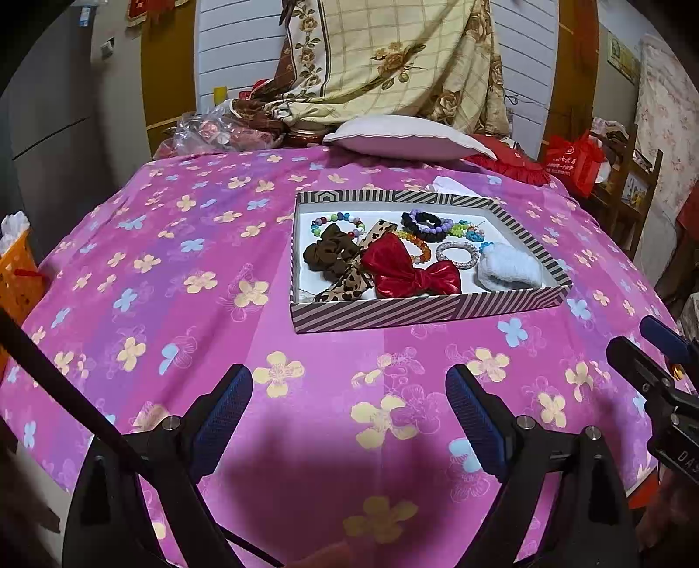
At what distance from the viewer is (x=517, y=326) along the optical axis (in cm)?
24.5

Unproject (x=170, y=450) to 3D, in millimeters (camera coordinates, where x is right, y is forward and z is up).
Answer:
(-51, 54, -44)

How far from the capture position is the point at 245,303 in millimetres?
251

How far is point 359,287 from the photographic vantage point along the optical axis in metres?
0.25

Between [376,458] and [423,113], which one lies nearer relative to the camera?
[376,458]

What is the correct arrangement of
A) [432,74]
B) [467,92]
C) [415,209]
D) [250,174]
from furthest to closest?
[467,92] → [432,74] → [250,174] → [415,209]

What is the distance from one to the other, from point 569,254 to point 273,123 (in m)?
0.94

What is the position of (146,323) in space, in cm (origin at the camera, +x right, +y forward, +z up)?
(-21.4, 22.2, -3.1)

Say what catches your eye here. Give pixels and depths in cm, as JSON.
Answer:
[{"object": "striped jewelry tray", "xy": [420, 311], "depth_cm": 22.8}]

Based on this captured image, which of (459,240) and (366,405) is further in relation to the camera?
(459,240)

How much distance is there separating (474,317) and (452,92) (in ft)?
3.25

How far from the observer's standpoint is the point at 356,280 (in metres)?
0.25

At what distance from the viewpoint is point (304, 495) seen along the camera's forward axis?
13.3 cm

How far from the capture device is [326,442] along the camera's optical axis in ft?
0.53

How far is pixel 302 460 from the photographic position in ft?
0.50

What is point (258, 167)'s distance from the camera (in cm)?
54.9

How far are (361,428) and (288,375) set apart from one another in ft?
0.23

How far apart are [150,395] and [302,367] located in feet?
0.44
